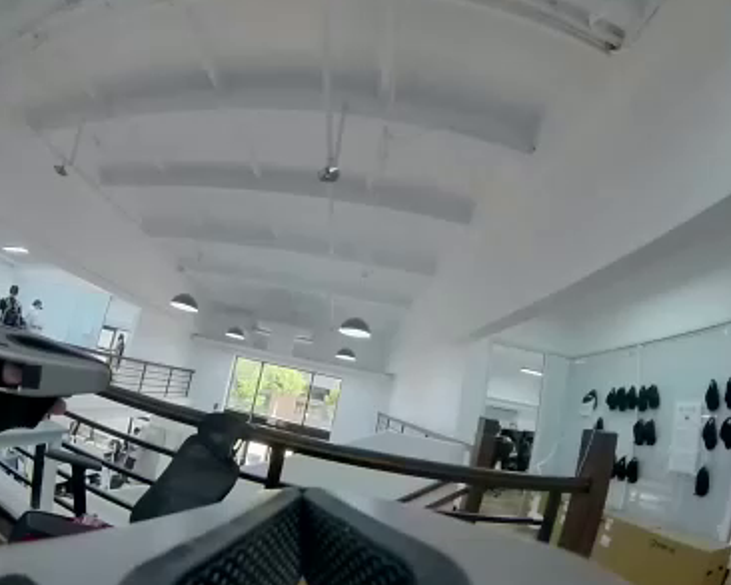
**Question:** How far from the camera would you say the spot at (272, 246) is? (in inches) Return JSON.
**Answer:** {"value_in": 188.1}

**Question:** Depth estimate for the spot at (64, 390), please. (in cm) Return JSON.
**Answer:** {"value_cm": 15.0}

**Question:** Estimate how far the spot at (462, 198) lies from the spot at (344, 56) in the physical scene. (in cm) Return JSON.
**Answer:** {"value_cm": 213.3}

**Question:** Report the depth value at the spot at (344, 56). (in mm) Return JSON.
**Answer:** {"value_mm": 2199}

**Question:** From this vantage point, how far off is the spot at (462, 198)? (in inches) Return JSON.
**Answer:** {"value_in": 145.9}

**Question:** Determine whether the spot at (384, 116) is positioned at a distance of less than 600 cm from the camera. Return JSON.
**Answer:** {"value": true}

